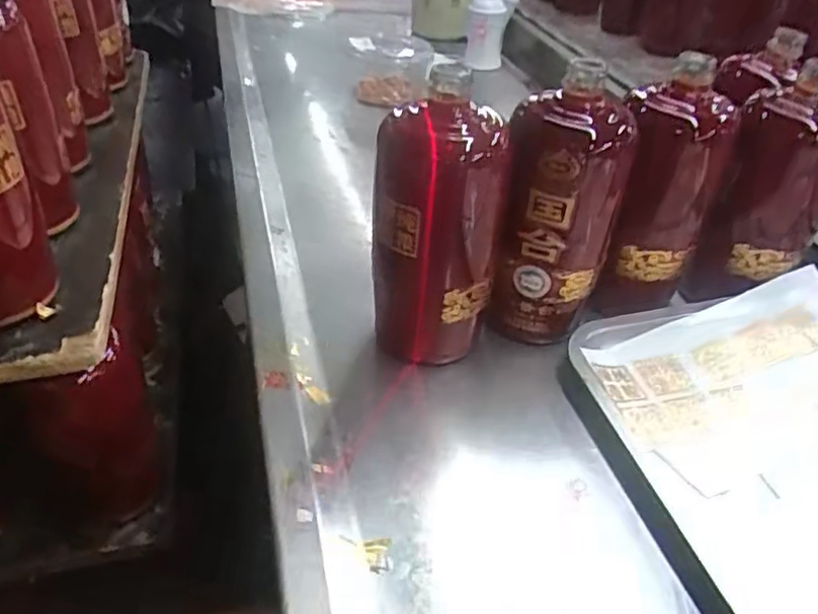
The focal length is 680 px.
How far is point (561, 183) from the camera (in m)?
0.42
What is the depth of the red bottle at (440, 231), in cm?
43.5
